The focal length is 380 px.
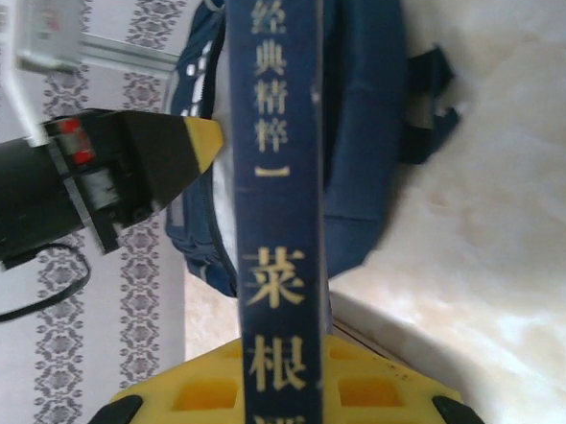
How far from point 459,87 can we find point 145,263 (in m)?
0.648

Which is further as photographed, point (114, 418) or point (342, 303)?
point (342, 303)

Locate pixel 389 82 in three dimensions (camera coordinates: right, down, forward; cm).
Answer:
(6.2, -7.6, 21.8)

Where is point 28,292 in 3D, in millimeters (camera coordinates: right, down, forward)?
(-428, 135, 631)

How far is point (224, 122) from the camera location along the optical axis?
0.832 ft

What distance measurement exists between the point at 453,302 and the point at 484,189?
0.230 ft

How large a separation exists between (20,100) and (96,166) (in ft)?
0.142

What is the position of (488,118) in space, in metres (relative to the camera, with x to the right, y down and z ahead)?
(0.115, -0.052, 0.208)

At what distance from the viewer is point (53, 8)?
17.5cm

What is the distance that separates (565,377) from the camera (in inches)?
6.85

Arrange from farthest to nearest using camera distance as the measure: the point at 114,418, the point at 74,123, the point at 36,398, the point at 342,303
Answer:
1. the point at 36,398
2. the point at 342,303
3. the point at 74,123
4. the point at 114,418

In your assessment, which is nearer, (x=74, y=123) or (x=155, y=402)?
(x=155, y=402)

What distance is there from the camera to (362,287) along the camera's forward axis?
0.295 m

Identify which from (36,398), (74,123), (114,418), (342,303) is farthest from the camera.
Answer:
(36,398)

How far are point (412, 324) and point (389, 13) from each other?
19.8 centimetres

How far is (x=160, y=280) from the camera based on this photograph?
737mm

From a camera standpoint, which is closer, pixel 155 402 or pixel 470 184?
pixel 155 402

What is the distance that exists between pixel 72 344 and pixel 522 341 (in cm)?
69.6

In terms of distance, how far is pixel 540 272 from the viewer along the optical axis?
18.4 centimetres

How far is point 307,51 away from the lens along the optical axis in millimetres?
51

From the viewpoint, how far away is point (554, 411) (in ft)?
0.582

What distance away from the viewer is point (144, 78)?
0.755m

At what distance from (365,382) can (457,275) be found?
177 mm
